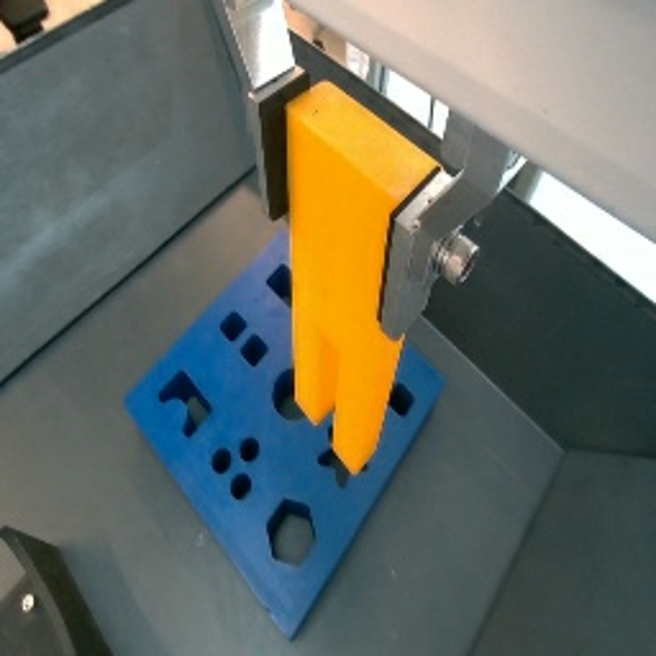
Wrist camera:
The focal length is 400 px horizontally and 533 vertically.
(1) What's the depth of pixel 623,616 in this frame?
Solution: 303mm.
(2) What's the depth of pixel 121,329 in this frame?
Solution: 478mm.
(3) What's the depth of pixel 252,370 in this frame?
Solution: 404mm.
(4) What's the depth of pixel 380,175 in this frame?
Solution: 120mm.
